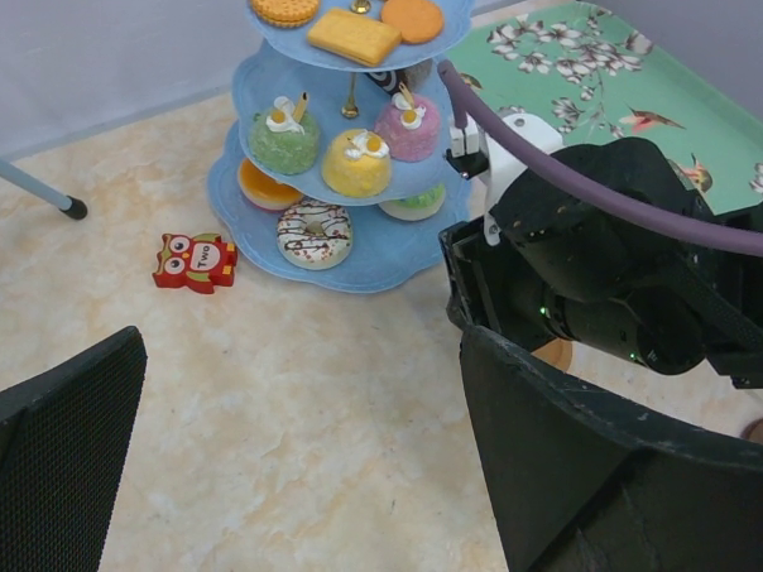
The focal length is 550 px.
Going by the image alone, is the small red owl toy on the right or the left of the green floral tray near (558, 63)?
left

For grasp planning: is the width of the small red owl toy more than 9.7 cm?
Nope

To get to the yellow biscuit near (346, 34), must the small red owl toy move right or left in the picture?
right

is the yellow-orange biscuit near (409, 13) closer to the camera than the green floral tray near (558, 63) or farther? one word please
closer

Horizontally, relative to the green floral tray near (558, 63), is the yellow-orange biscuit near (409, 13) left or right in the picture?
left

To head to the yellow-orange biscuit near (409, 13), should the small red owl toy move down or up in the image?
up

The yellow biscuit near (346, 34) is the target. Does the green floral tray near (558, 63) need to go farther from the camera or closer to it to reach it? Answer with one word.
closer

